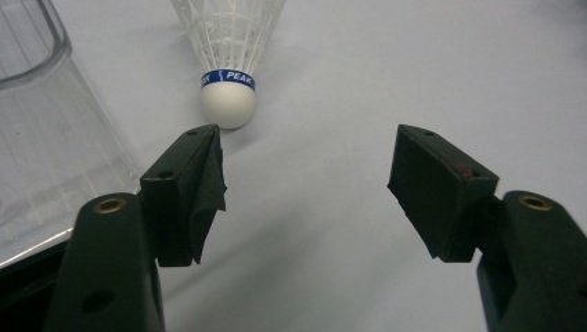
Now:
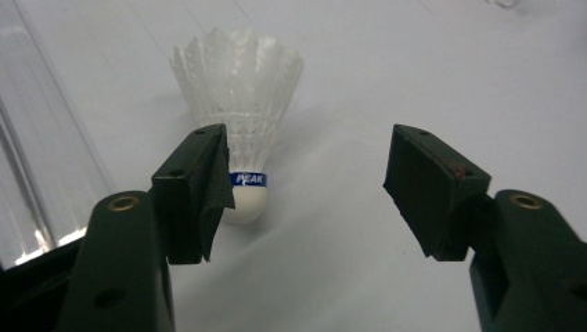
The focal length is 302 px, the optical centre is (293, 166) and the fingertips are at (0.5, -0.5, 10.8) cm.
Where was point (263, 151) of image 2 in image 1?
[252, 60]
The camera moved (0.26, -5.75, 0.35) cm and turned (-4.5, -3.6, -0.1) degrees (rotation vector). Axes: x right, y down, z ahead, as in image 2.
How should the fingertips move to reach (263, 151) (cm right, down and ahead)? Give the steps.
In image 1: (252, 60)
Lens distortion: small
With the camera's turn undone = (252, 60) rotated by (4.5, 3.6, 0.1) degrees = (270, 33)
Parallax in y = 33 - 151 = -118 px
Pixels from centre = 33 - 166 = -133 px
Depth = (focal length * move down - pixels from centre * move ahead) / parallax = (302 * (-5.75) - (-133) * 0.35) / (-118) = (-1736.5 - (-46.55)) / (-118) = -1689.95 / (-118) = 14.3 cm
Right of the camera = (x - centre x) * depth / focal length = (263 - 293) * 14.3 / 302 = -1.4 cm
Down from the camera = (y - centre y) * depth / focal length = (151 - 166) * 14.3 / 302 = -0.7 cm
Offset = (right, down, depth) - fingertips = (-1.4, -0.7, 14.3) - (0.5, -0.5, 10.8) = (-1.9, -0.2, 3.5) cm
Between the fingers? no
